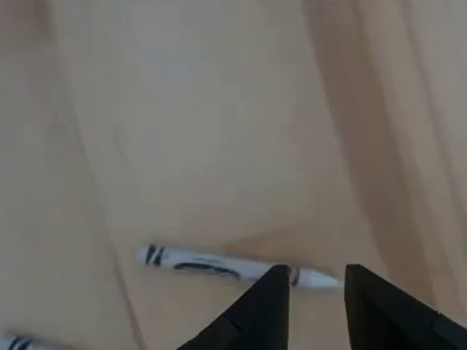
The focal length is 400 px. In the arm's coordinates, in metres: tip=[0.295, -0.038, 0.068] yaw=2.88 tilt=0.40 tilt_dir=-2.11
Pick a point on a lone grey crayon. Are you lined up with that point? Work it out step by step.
Lone grey crayon: at (235, 268)
Where the gripper would land: (284, 253)
Error right in the picture: about -0.023 m
Error up in the picture: about -0.006 m
Picture right, in the arm's axes = (cos(yaw), sin(yaw)) = (cos(2.88), sin(2.88)) = (-0.966, 0.259)
Picture up, in the arm's axes = (-sin(yaw), cos(yaw)) = (-0.259, -0.966)
Move = error right * picture right + error up * picture up = -0.023 * (-0.966, 0.259) + (-0.006) * (-0.259, -0.966) = (0.024, 0.000) m
Goal = tip + move = (0.295, -0.038) + (0.024, 0.000) = (0.319, -0.038) m
Length of the move = sqrt(0.024^2 + 0.000^2) = 0.024 m
Lined up (within 0.02 m)? 0.024 >= 0.02, so no
